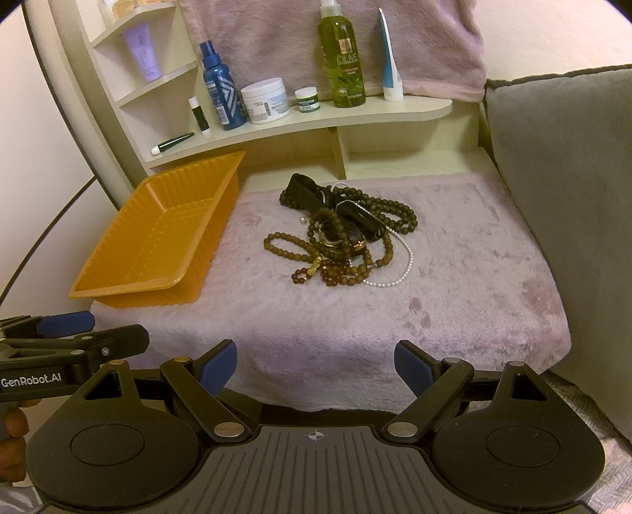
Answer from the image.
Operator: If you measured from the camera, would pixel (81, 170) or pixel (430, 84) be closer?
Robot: That's pixel (430, 84).
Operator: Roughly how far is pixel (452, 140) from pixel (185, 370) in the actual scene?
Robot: I get 50.8 centimeters.
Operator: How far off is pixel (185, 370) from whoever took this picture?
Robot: 8.1 centimeters or so.
